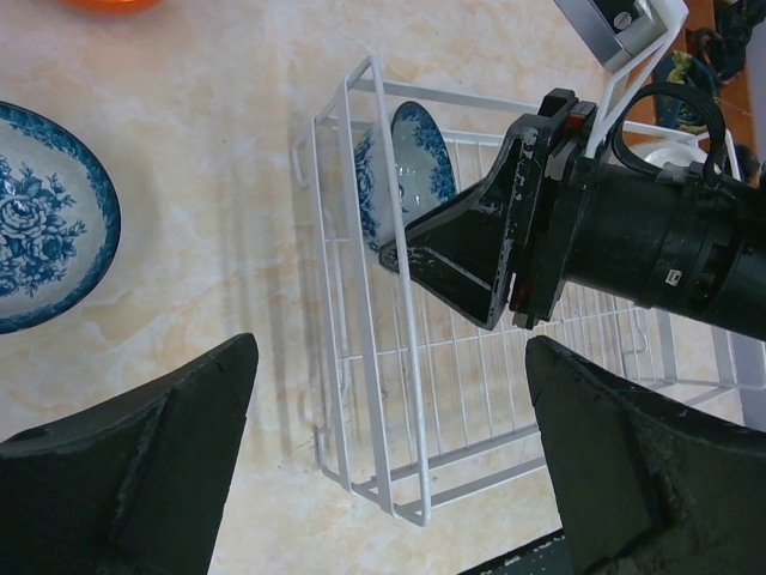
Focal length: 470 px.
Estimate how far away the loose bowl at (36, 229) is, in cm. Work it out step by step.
Actual size ≈ 9.9 cm
Opposite edges: (60, 126), (60, 314)
Apparent size = 314 − 126 = 188 px
Distance = focal length × actual size ÷ apparent size = 470 × 9.9 ÷ 188 = 24.8 cm
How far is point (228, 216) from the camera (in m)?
0.341
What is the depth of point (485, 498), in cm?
42.9
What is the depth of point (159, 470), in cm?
8.9
